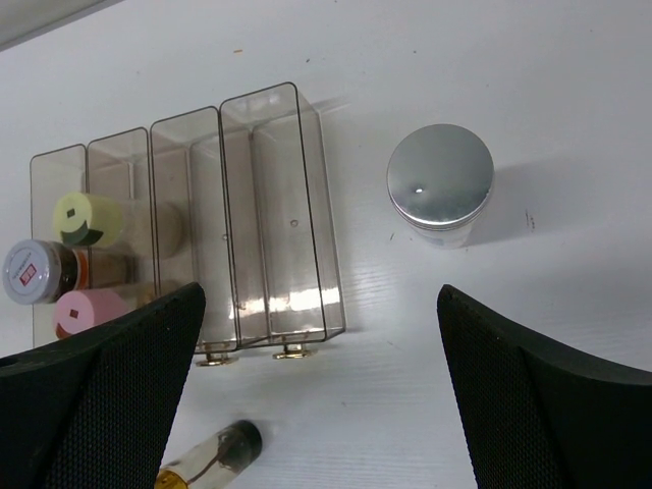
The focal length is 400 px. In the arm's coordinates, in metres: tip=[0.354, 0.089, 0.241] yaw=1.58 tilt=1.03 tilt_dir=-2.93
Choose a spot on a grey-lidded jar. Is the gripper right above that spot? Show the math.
Grey-lidded jar: at (440, 170)
Where the gripper would land: (409, 293)
Offset right in the image ~ 0.041 m
Offset up in the image ~ 0.066 m
Image right, in the arm's axes = (cos(yaw), sin(yaw)) = (cos(1.58), sin(1.58)) = (-0.009, 1.000)
Image up, in the arm's axes = (-sin(yaw), cos(yaw)) = (-1.000, -0.009)
Move = offset right * image right + offset up * image up = 0.041 * (-0.009, 1.000) + 0.066 * (-1.000, -0.009) = (-0.066, 0.040) m
Goal = tip + move = (0.354, 0.089) + (-0.066, 0.040) = (0.288, 0.129) m
Distance to move = sqrt((-0.066)**2 + 0.040**2) = 0.077 m
Lined up (within 0.02 m)? 0.077 >= 0.02, so no
